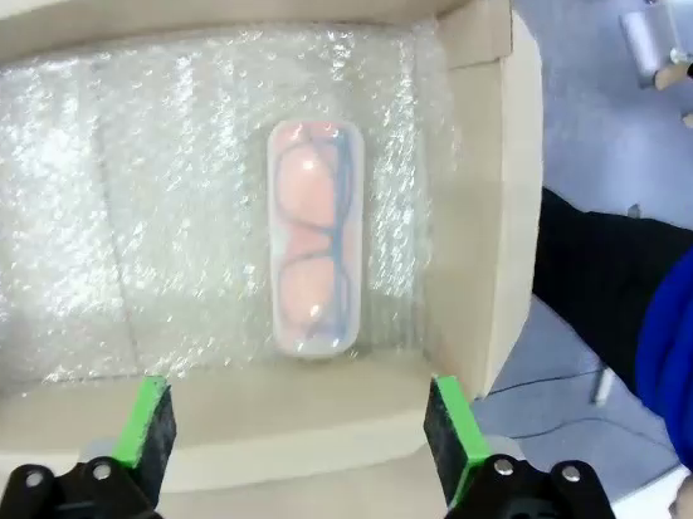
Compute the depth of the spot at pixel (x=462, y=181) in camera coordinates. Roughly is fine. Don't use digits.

Twenty-seven centimetres.

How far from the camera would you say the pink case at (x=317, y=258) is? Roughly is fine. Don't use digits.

Twenty-nine centimetres.

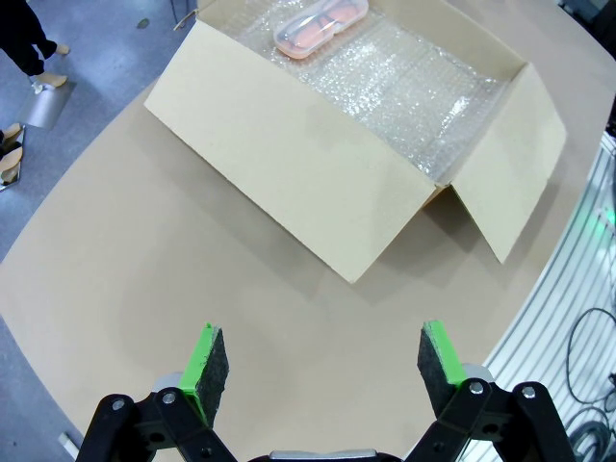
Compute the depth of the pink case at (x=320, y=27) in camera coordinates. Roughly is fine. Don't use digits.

Forty-three centimetres.

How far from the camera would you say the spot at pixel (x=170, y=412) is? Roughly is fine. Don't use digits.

Eight centimetres.

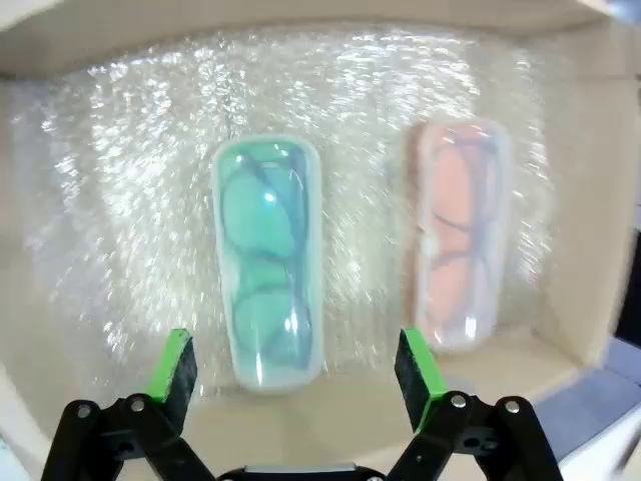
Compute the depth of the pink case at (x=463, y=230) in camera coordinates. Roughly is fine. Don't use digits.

Twenty-two centimetres.

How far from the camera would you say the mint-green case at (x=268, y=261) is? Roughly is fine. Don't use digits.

Twenty centimetres.

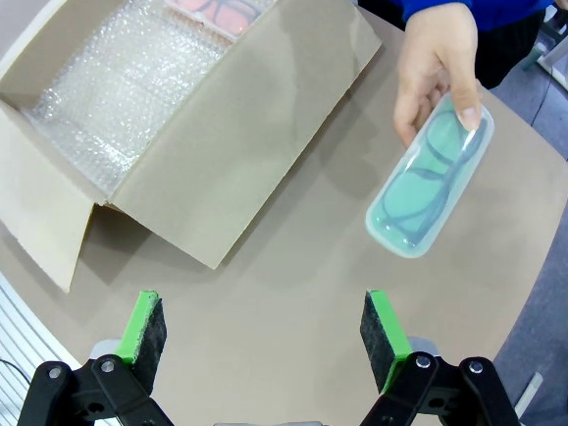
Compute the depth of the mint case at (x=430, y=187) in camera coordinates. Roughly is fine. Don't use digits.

Twenty-six centimetres.

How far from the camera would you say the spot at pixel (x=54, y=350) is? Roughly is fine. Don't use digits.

Thirty-seven centimetres.

